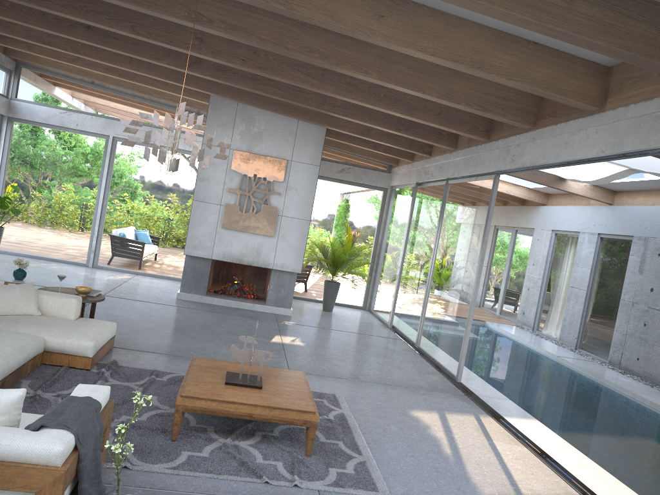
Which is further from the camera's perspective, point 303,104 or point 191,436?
point 303,104

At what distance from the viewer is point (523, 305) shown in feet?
47.2

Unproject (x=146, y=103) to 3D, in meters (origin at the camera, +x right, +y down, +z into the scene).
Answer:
(-3.71, -2.91, 11.55)

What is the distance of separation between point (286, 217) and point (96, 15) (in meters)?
4.46

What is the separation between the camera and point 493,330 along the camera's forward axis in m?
13.3

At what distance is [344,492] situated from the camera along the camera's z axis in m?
3.81

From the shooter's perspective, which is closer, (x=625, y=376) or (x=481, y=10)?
(x=481, y=10)

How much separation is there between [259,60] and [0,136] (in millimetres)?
7071

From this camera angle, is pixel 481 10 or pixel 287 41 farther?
pixel 287 41

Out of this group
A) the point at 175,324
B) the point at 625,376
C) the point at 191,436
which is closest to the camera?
the point at 191,436

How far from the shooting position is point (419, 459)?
4.62 metres

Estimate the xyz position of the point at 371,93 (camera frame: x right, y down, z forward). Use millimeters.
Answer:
(513, -1895, 7048)

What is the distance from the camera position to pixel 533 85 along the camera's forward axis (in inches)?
192

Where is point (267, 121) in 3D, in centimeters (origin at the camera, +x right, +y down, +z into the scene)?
(-108, -216, 980)

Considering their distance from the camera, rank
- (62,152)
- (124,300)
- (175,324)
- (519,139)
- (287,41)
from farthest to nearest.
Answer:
1. (62,152)
2. (124,300)
3. (175,324)
4. (519,139)
5. (287,41)

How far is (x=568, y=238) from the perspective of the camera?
13.0m

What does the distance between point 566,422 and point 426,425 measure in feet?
7.22

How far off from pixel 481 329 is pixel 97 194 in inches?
348

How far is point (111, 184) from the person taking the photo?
11568 mm

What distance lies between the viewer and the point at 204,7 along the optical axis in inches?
220

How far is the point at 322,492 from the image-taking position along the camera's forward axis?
12.4 feet

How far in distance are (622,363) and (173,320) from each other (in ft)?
26.3

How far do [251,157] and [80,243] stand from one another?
4.36 meters
